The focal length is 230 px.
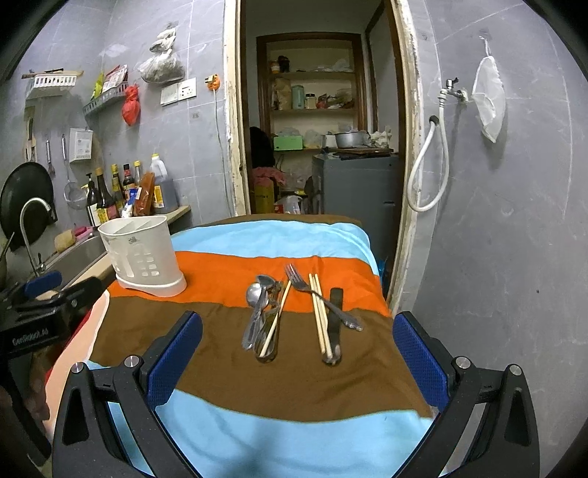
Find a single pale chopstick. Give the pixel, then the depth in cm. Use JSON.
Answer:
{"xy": [275, 320], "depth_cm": 28.7}

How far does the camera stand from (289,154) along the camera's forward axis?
196.6cm

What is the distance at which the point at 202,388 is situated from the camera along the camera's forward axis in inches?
7.55

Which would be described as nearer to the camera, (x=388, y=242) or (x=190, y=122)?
(x=190, y=122)

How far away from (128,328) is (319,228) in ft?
1.490

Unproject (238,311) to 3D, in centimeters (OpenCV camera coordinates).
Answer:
(-8.3, 9.2, 31.0)

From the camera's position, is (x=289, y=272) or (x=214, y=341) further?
(x=289, y=272)

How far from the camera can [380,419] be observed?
156 mm

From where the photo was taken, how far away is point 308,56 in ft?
5.153

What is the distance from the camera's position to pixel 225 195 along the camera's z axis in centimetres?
87.5

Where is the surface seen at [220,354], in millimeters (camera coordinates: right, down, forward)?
(-89, 126, 238)

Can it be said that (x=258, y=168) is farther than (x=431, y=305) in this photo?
Yes

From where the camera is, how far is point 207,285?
37.2 cm

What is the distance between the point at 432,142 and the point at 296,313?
2.770 ft

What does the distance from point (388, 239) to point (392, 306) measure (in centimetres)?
43.6

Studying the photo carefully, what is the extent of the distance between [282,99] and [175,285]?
78.36 inches

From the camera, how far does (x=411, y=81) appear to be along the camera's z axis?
618mm
